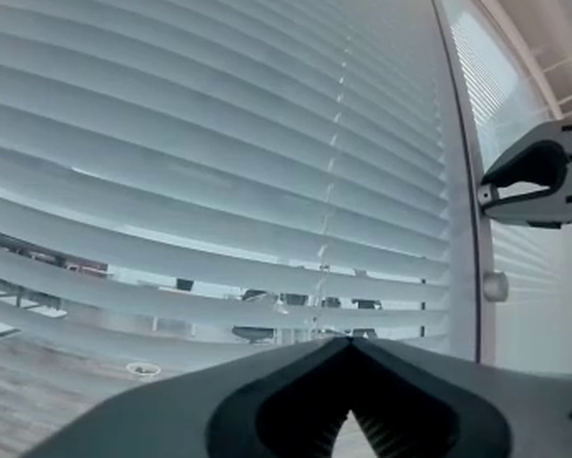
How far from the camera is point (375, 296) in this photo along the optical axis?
18.0cm

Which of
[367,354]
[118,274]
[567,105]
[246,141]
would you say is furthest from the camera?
[567,105]

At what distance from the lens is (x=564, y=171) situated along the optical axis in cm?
12.2

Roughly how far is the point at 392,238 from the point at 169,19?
24.3 cm

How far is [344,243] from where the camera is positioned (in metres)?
0.177

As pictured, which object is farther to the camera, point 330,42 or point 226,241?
point 330,42

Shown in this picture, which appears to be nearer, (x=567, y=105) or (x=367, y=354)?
(x=367, y=354)

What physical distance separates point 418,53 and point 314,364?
1.276ft

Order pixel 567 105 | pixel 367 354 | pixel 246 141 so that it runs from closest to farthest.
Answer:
pixel 367 354, pixel 246 141, pixel 567 105

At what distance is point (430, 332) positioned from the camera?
0.638ft

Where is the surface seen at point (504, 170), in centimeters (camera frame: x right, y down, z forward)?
(21.6, -5.8, 18.5)

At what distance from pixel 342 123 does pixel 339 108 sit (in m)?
0.015

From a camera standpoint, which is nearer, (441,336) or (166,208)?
(166,208)

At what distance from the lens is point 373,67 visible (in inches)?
8.92

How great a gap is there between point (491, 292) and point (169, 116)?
298mm

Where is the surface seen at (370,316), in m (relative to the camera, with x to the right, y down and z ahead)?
(0.061, 0.067, 0.176)

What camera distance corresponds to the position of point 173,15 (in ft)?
0.481

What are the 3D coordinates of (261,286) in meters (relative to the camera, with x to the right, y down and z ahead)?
(-0.015, 0.034, 0.150)

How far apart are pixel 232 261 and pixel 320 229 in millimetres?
63

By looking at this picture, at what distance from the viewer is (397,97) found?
0.233m

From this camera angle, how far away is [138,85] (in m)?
0.134

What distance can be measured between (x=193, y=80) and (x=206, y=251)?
0.363ft

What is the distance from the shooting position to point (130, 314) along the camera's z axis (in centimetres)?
12.1
